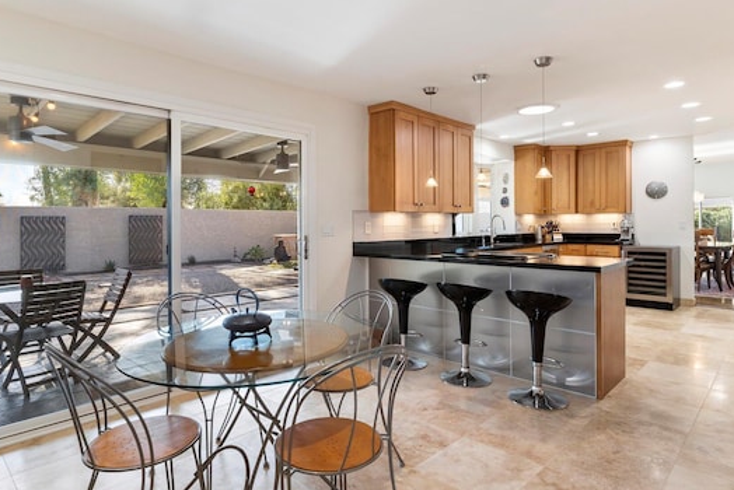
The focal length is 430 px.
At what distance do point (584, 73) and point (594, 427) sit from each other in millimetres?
2768

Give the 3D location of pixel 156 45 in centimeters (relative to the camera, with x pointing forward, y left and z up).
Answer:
(291, 147, 140)

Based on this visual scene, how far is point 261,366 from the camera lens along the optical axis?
1680mm

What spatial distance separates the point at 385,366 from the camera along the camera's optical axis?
12.5ft

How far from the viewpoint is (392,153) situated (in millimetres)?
4363

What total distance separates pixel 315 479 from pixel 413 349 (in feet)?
7.33

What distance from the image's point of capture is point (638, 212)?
22.4ft

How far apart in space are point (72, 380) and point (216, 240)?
1375mm

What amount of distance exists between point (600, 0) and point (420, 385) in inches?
112

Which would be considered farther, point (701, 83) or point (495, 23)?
point (701, 83)

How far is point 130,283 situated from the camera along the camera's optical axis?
10.1ft

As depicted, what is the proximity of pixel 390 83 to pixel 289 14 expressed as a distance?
1431 mm

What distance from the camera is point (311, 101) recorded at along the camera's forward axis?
4.02 m

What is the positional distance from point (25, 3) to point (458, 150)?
423 cm

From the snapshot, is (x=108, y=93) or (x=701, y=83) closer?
(x=108, y=93)

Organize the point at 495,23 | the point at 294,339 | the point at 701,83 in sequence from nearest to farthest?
the point at 294,339 → the point at 495,23 → the point at 701,83

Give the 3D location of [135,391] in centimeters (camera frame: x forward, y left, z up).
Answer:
(310, 168, -105)

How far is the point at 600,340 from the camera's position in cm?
314

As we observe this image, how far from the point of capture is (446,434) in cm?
264

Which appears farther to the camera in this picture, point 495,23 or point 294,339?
point 495,23

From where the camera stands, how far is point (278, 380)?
5.22 ft

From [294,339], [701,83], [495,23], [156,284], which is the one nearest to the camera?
[294,339]

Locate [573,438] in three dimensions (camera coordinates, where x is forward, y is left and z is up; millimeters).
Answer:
(2601, -1220, -1144)
